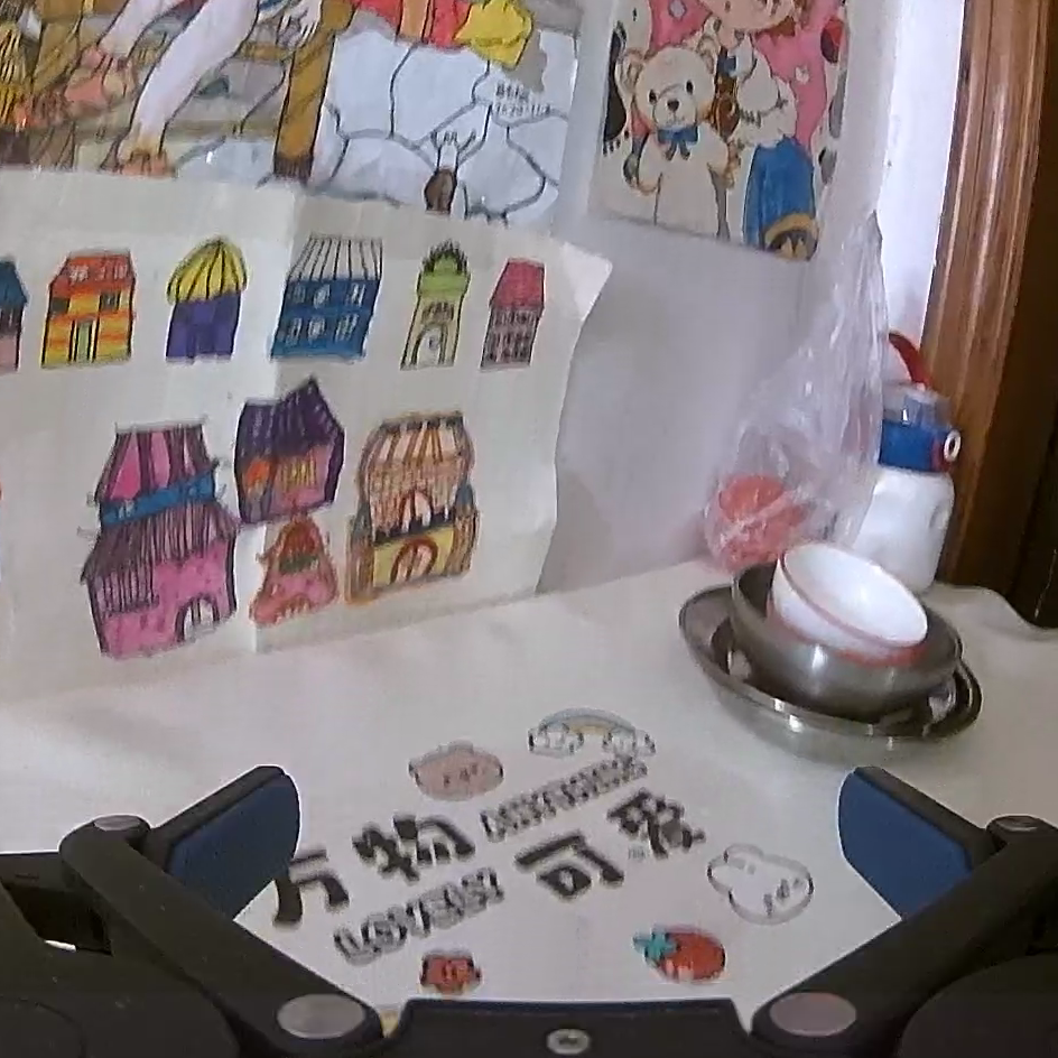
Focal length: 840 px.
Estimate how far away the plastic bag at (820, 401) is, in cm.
58.8
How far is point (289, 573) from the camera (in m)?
0.41
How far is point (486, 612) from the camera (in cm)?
49.8
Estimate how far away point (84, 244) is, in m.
0.28
